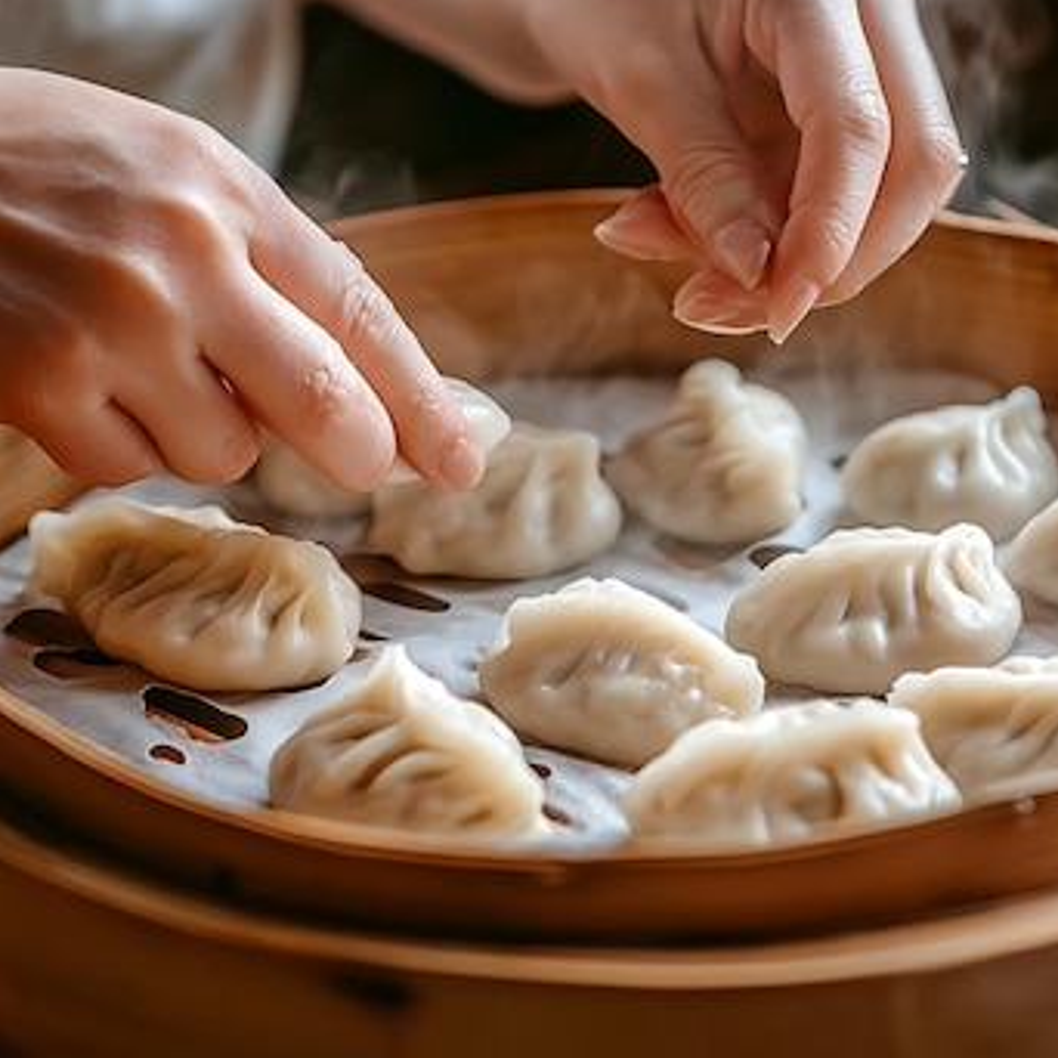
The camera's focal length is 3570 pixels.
Along its longest axis, how long is the dumpling seen at [790, 778]? Say it as you would aloud.
Six centimetres

